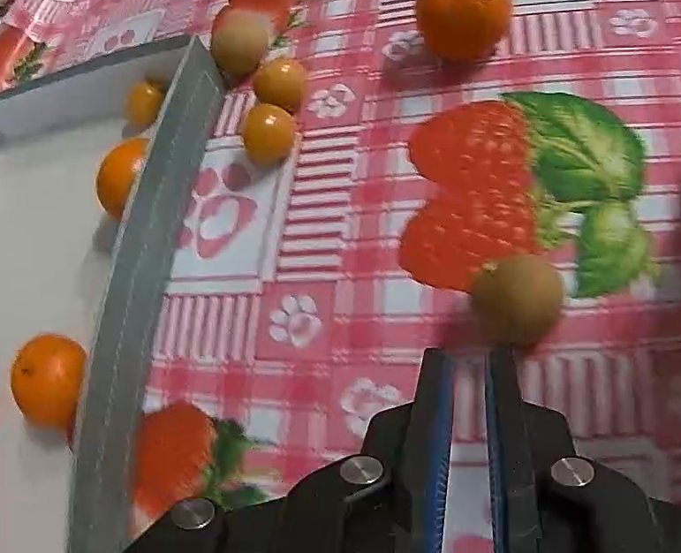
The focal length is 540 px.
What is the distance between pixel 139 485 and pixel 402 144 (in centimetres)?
16.6

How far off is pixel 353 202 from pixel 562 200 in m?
0.07

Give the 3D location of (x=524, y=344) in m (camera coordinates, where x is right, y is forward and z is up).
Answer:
(0.053, 0.153, -0.020)

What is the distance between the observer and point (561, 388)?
147 millimetres

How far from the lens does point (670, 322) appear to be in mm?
140

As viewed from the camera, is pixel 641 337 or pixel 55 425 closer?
pixel 641 337

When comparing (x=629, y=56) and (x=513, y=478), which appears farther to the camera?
(x=629, y=56)

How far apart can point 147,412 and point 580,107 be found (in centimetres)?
20.1

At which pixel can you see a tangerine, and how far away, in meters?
(464, 11), 0.183 meters

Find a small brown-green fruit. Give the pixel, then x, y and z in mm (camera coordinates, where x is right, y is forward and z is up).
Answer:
(518, 299), at (48, 143, -7)

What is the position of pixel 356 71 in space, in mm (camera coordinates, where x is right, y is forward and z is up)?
(5, 226, 88)

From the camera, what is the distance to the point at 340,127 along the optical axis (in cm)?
21.7

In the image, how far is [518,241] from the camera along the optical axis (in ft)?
0.56

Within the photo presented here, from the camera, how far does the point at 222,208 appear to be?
0.22 metres

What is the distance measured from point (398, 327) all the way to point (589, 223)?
0.07 meters

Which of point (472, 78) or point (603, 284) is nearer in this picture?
point (603, 284)

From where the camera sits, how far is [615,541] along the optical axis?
5.5 cm

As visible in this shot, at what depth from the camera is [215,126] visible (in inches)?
9.69

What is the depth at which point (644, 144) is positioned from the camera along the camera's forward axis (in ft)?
0.54
